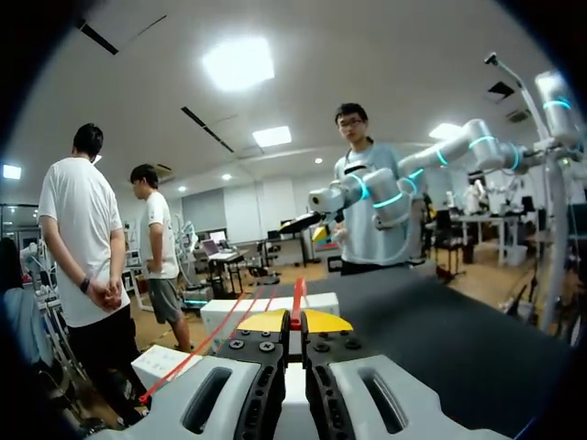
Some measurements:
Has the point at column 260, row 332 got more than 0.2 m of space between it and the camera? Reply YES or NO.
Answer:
NO
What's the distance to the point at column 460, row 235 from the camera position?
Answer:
It's 3.28 m away.
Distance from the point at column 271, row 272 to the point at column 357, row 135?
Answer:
Just about 3.83 m.
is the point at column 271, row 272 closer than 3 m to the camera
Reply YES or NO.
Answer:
NO
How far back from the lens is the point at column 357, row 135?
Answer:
0.89 m or so.
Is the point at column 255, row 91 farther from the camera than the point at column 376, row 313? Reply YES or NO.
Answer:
YES
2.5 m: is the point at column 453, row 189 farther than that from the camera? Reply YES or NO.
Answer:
YES
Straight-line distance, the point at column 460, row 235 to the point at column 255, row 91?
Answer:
Somewhere around 4.80 m.
